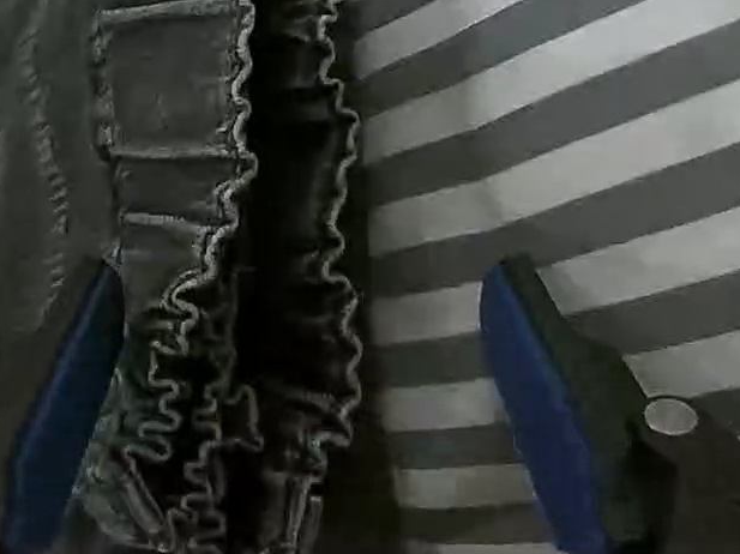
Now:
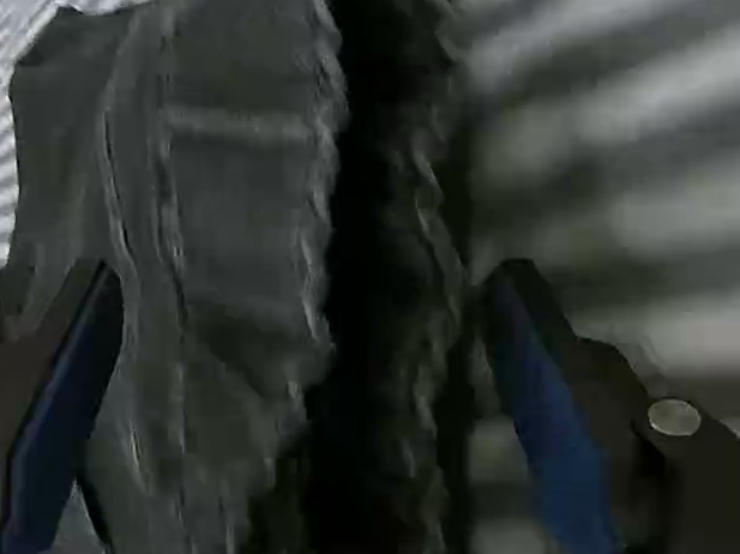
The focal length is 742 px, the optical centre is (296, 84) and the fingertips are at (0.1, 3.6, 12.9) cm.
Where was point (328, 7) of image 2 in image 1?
out of view
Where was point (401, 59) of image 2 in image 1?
out of view
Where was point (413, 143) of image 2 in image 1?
[316, 25]
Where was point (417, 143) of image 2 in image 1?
[321, 34]
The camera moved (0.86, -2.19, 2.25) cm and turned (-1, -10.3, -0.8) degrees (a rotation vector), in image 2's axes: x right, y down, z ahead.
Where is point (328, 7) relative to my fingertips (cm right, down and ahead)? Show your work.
In image 1: out of view, so can't triangulate
Depth ~ 11.4 cm
Right of the camera = (x - centre x) * depth / focal length = (328 - 296) * 11.4 / 742 = 0.5 cm
Down from the camera = (y - centre y) * depth / focal length = (7 - 84) * 11.4 / 742 = -1.2 cm
From the fingertips = (right, down, depth) - fingertips = (0.5, -1.2, 11.4) - (0.1, 3.6, 12.9) = (0.4, -4.8, -1.5) cm
Between the fingers? no
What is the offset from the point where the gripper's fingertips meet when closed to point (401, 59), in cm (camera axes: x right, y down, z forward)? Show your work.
In image 1: out of view, so can't triangulate
Depth ~ 11.9 cm
Right of the camera = (x - centre x) * depth / focal length = (401 - 296) * 11.9 / 742 = 1.7 cm
Down from the camera = (y - centre y) * depth / focal length = (59 - 84) * 11.9 / 742 = -0.4 cm
From the fingertips = (right, down, depth) - fingertips = (1.7, -0.4, 11.9) - (0.1, 3.6, 12.9) = (1.6, -4.0, -1.0) cm
Between the fingers? no
